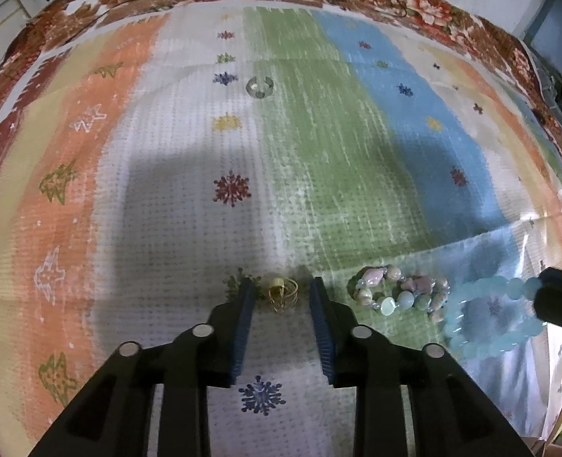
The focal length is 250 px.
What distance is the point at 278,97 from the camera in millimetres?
184

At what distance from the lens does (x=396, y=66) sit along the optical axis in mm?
245

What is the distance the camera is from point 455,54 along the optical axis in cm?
36.0

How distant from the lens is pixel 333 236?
0.143 metres

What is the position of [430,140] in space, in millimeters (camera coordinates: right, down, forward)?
(139, -82, 190)

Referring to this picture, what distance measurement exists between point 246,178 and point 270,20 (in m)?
0.279

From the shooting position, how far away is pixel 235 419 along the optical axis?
95 mm

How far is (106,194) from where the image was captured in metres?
0.131

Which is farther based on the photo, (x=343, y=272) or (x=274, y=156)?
(x=274, y=156)

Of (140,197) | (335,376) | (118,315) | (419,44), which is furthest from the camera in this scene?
(419,44)

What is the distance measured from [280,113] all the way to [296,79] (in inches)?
2.18

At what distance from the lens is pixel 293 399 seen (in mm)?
104

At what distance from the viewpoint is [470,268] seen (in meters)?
0.146

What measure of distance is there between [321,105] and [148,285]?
18.3 cm

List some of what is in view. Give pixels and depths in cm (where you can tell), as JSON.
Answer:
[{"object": "striped cloth", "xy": [181, 185], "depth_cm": 14.1}, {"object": "gold ring", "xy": [282, 293]}, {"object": "pastel bead bracelet", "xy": [399, 291]}, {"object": "silver ring", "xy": [257, 89]}, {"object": "light blue bead bracelet", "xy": [485, 318]}]

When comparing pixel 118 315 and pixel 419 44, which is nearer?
pixel 118 315

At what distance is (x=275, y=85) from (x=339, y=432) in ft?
0.837

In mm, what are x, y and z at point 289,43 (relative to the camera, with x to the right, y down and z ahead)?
(10, -215, 229)
